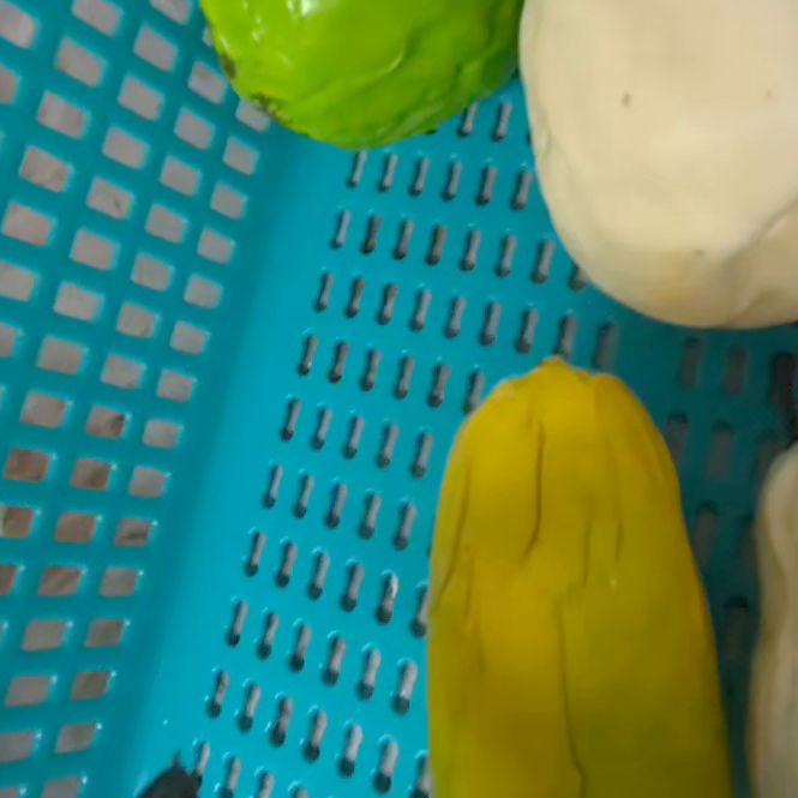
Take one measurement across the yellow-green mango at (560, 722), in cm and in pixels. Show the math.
Actual span ≈ 4.2 cm
Edge pixels: (428, 731), (724, 711)
Span in pixels = √((724 − 428)² + (731 − 711)²) = 297 px
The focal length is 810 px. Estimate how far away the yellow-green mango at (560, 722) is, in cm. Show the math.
Distance from the camera = focal length × actual span ÷ span in pixels = 810 × 4.2 ÷ 297 = 11.5 cm
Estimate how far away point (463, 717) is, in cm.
11.5
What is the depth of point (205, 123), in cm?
18.7
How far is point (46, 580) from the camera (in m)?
0.18
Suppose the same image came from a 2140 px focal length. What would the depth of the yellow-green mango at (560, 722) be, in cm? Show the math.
Distance from the camera = focal length × actual span ÷ span in pixels = 2140 × 4.2 ÷ 297 = 30.3 cm
